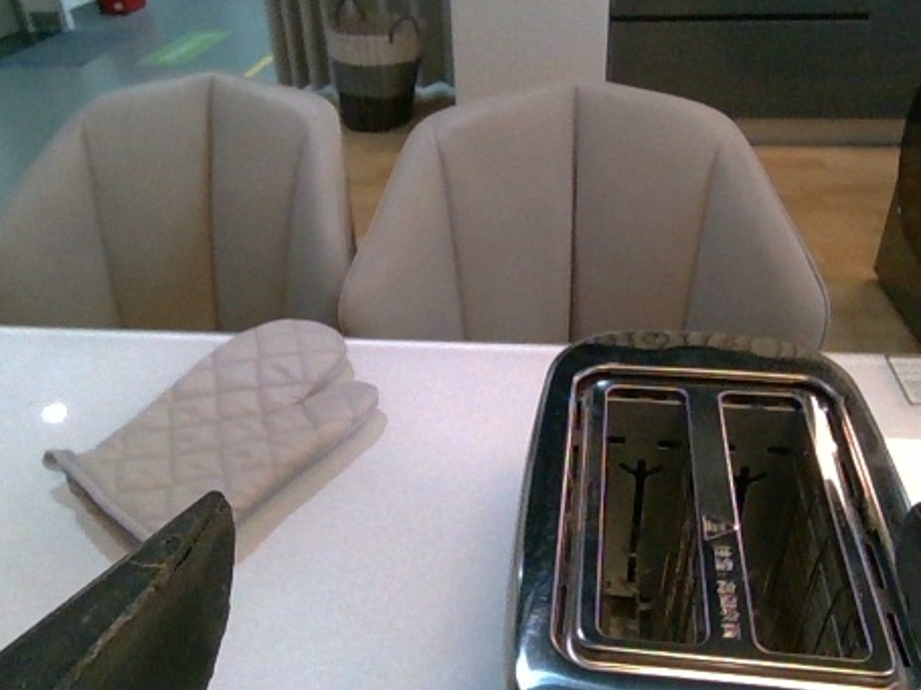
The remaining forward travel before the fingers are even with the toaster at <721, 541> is one hundred fifty-two millimetres.
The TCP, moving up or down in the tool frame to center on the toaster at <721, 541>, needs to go one hundred forty-eight millimetres down.
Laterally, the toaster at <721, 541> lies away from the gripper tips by seventy-seven millimetres right.
